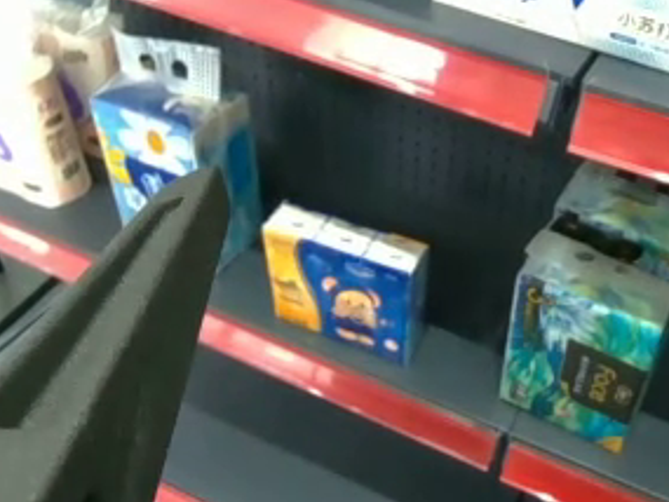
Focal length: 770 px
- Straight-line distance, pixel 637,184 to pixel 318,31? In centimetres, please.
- Approx. 36.5 centimetres
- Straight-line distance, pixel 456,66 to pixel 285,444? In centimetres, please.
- Approx. 79.2 centimetres
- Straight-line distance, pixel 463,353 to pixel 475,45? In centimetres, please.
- Approx. 40.8 centimetres
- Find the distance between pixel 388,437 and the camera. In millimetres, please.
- Approx. 1173 millimetres
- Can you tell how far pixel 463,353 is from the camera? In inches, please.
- Approx. 32.4 inches
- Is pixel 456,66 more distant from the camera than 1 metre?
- No
